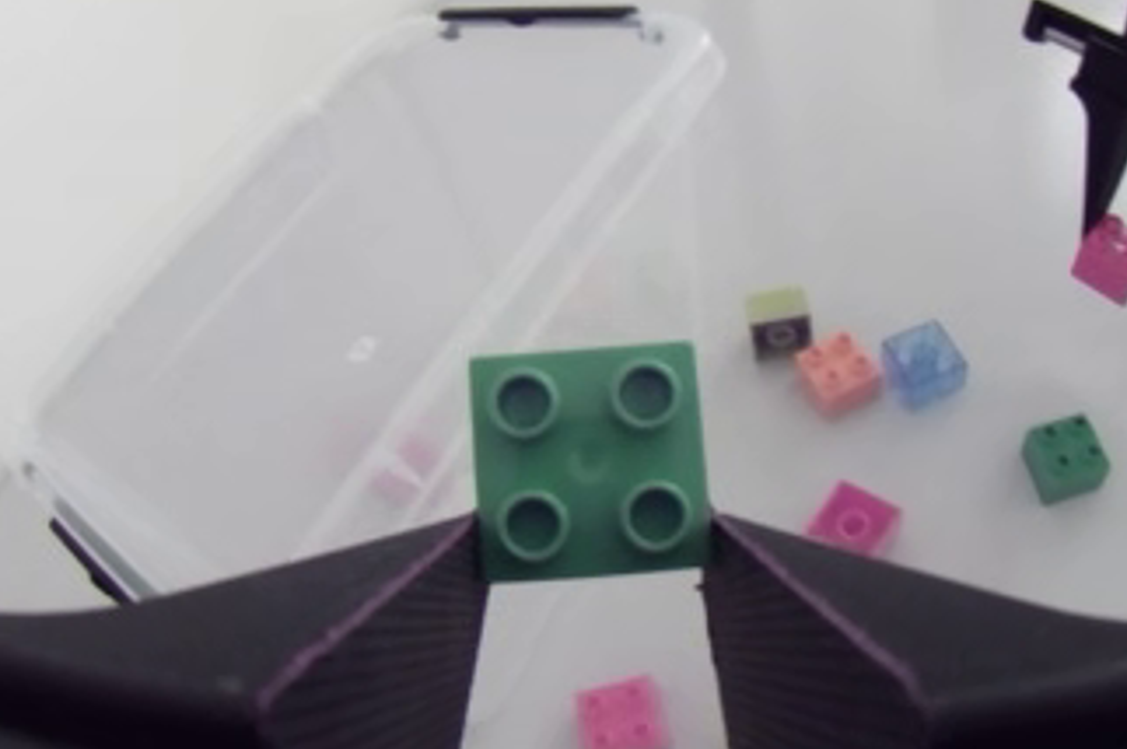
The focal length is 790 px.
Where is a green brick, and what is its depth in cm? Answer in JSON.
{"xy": [582, 463], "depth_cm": 10.5}
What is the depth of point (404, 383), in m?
0.439
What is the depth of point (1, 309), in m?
0.488
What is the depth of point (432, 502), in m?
0.203
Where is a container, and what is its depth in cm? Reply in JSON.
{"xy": [264, 309], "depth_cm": 34.5}
